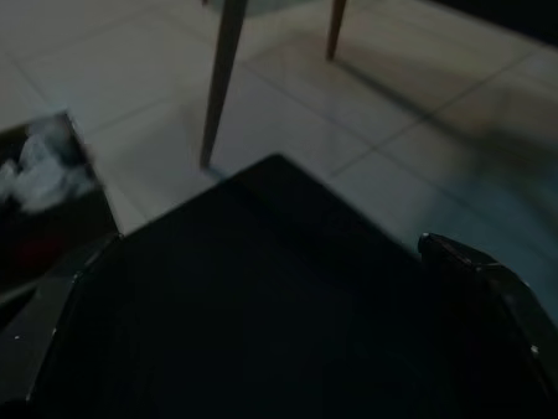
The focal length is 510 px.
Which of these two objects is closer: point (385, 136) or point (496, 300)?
point (496, 300)

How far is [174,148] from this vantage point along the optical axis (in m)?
0.990

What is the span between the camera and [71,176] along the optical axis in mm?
756

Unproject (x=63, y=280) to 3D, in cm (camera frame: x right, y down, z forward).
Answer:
(-3.6, 1.2, 8.2)

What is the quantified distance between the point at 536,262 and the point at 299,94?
0.570 meters

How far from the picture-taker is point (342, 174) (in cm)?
93.9

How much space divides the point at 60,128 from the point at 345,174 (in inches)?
19.87

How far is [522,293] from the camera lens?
0.280ft

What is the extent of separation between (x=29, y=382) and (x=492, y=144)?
1036 millimetres

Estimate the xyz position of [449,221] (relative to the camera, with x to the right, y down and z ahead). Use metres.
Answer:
(0.284, 0.019, 0.866)

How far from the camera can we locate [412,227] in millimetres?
854

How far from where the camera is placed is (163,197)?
899 mm

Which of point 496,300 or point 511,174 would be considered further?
point 511,174

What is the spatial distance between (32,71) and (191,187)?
59.8cm

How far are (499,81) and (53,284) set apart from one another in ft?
3.979

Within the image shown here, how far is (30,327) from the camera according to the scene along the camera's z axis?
0.073 m

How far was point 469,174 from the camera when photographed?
0.937m

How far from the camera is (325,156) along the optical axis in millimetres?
971

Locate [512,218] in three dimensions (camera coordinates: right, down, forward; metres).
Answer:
(0.390, 0.015, 0.871)

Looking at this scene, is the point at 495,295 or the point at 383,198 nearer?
the point at 495,295

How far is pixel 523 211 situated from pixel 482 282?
88.0 centimetres
